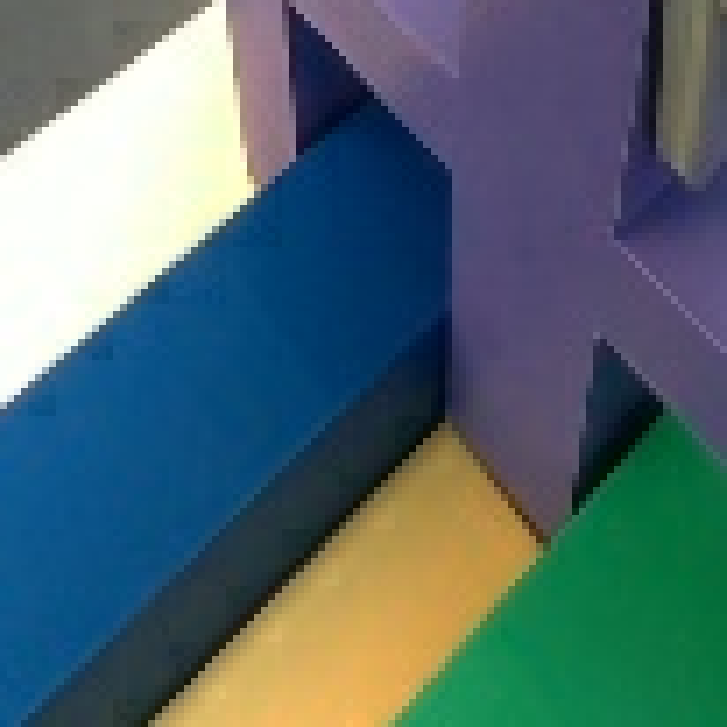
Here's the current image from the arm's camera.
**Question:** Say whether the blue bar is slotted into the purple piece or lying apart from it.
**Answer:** slotted into it

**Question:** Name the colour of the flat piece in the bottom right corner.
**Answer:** green

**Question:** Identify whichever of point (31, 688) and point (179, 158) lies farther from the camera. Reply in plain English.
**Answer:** Point (179, 158) is the farther one.

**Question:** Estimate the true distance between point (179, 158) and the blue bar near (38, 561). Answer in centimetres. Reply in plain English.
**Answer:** I'd say 8.4 cm.

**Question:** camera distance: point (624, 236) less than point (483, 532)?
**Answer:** Yes.

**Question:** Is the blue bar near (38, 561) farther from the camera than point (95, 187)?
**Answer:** No.

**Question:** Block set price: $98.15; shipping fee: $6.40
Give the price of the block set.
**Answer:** The block set costs $98.15.

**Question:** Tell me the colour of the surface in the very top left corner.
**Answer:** The surface there is grey.

